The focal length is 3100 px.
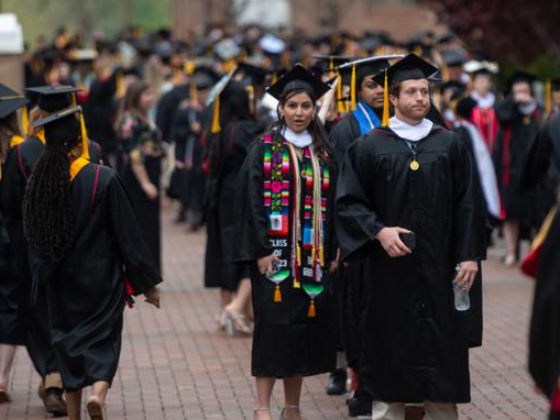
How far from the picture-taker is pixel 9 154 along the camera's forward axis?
1867cm

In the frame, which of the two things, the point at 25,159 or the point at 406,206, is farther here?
the point at 25,159

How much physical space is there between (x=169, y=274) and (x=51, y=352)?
49.3 feet

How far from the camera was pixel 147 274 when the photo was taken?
16.8 metres

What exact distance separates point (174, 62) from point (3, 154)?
97.0 ft

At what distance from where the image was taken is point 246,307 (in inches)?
998

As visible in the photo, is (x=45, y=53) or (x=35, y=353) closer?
(x=35, y=353)

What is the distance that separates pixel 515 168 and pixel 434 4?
69.5 ft

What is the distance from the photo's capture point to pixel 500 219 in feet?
109

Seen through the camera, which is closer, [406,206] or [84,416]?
[406,206]

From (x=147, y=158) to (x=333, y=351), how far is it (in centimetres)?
1083

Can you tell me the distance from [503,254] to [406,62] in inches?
787

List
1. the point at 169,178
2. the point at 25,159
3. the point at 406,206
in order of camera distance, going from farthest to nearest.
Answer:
the point at 169,178
the point at 25,159
the point at 406,206

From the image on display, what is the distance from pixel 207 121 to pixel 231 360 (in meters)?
4.13

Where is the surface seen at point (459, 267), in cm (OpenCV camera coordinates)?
(89, 29, 1546)

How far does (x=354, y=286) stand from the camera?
16091 mm

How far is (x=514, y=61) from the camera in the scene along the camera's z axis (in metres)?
48.0

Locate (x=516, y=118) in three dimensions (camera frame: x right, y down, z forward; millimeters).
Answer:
(2575, -1000, 33757)

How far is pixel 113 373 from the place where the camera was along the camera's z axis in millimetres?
16729

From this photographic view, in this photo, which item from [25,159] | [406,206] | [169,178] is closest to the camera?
[406,206]

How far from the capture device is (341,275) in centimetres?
1692

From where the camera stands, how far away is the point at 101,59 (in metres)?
49.8

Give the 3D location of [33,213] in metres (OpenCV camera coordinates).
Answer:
(-1.33, 0.02, 16.73)
